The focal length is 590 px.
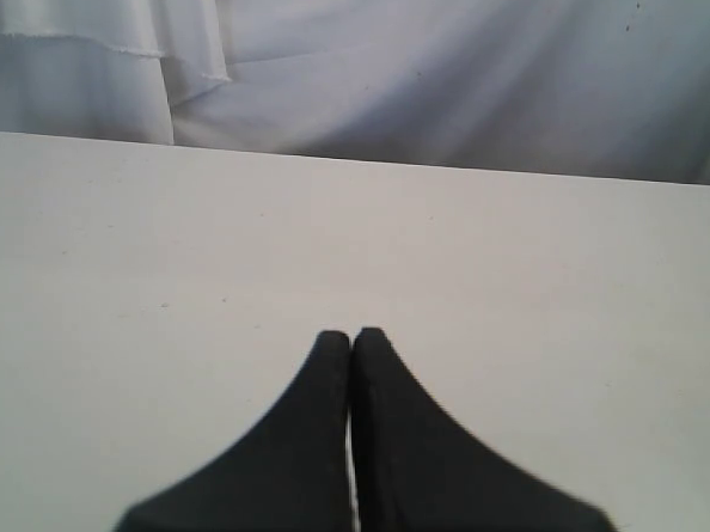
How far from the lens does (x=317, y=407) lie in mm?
85

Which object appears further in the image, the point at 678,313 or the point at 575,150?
the point at 575,150

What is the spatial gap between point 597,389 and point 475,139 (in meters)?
0.571

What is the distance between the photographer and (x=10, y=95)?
0.843 m

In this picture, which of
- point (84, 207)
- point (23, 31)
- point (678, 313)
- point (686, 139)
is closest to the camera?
point (678, 313)

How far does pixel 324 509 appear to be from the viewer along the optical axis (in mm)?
57

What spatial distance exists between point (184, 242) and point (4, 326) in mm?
155

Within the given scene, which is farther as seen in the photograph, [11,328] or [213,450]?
[11,328]

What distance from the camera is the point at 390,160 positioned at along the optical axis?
0.911 metres

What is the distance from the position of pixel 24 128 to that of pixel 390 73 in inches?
21.62

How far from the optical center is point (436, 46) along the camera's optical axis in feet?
2.697

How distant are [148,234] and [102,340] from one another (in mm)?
141

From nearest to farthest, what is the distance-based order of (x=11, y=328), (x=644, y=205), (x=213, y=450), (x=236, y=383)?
(x=213, y=450) → (x=236, y=383) → (x=11, y=328) → (x=644, y=205)

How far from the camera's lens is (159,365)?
0.388 metres

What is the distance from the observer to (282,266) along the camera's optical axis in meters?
0.496

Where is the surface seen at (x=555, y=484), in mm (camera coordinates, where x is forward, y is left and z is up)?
(335, -110, -120)

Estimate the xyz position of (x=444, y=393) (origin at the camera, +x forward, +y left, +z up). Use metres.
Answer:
(0.386, -0.057, -0.082)

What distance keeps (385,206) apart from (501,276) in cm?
15.1

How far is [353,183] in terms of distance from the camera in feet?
2.101

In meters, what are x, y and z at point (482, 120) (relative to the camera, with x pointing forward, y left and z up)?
(0.886, -0.193, 0.221)

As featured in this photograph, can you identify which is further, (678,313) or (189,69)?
(189,69)

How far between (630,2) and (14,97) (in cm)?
87.5

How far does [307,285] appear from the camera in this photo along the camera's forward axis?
1.557 feet
